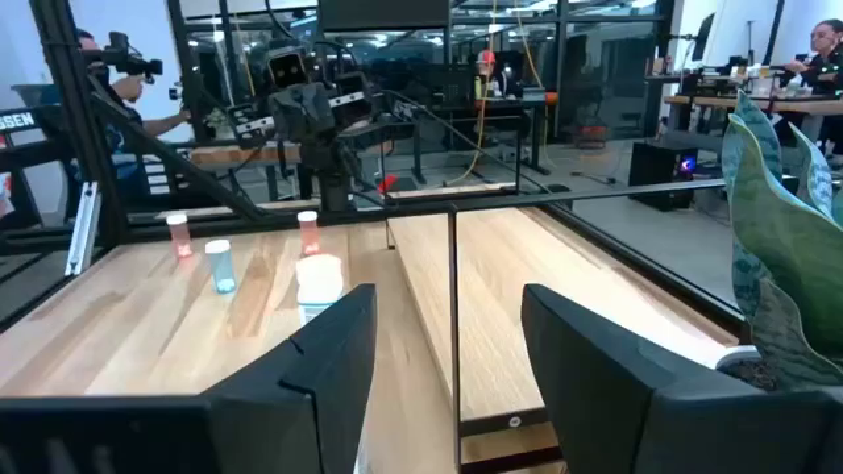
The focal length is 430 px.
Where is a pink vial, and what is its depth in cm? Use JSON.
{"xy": [177, 219], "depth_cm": 64.7}
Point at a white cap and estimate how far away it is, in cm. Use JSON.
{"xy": [217, 245], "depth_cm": 52.4}
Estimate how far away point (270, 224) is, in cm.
74.8
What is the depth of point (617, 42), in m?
4.345
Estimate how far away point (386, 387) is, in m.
0.353
